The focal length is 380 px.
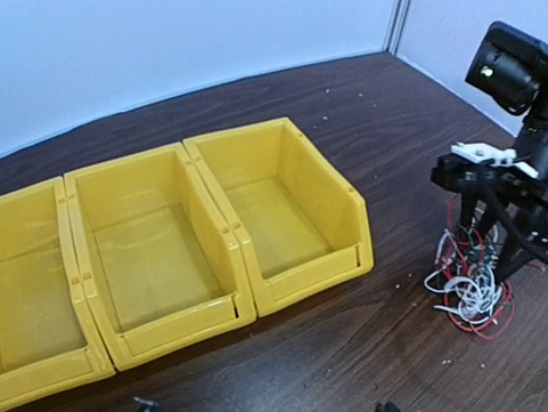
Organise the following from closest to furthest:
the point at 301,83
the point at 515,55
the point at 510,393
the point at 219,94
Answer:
the point at 515,55 < the point at 510,393 < the point at 219,94 < the point at 301,83

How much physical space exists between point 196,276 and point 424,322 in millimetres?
223

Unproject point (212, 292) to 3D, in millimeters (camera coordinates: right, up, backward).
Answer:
(-56, -79, -340)

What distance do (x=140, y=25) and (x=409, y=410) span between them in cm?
56.9

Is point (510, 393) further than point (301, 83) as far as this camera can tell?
No

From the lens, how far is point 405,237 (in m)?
0.413

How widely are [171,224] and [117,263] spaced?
7.1 cm

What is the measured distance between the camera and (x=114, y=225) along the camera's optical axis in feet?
1.251

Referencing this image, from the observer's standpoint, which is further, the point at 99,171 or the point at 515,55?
the point at 99,171

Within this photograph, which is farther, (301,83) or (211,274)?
(301,83)

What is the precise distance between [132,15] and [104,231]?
0.313 meters

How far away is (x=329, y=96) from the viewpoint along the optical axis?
0.614 m

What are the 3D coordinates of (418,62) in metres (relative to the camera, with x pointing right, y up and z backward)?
(0.331, 0.330, -0.798)

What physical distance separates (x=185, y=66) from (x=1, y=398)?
526 mm

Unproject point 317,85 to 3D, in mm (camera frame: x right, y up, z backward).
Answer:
(75, 208, -636)

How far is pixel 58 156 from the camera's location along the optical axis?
0.457m

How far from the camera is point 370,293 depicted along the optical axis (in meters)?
0.358

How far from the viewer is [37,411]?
24.2 centimetres

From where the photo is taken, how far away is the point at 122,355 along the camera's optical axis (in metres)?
0.253

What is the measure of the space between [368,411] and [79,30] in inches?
21.86

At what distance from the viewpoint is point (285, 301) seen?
309mm

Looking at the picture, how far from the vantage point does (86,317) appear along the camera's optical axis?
240mm

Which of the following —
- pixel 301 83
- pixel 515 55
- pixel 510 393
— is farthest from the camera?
pixel 301 83
